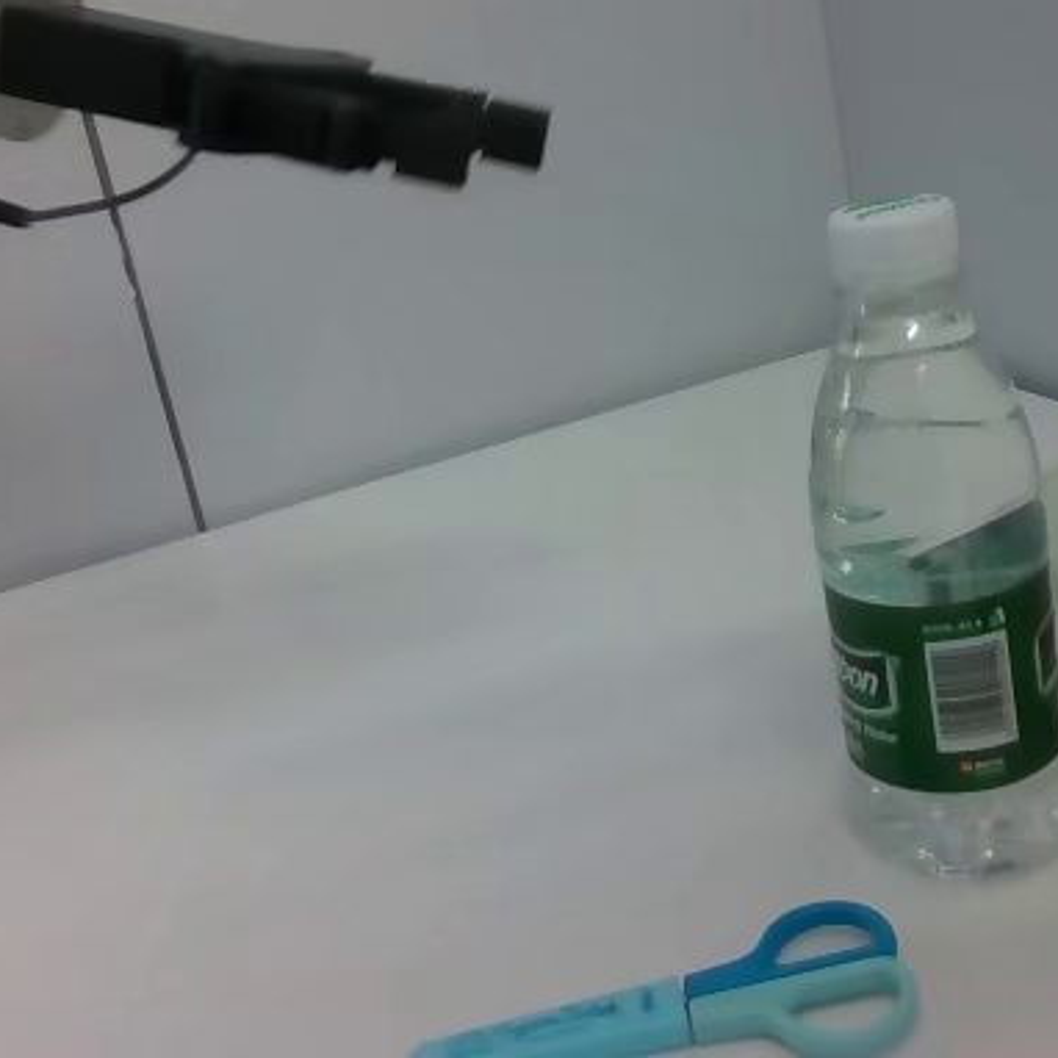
- distance the scissors @ (688, 1012) to the bottle @ (937, 563): 125 mm
- length (the bottle @ (937, 563)): 180 mm
- depth reading for the bottle @ (937, 563): 423 mm
- the bottle @ (937, 563) width, estimated: 59 mm
- the scissors @ (688, 1012) distance to camera: 404 mm
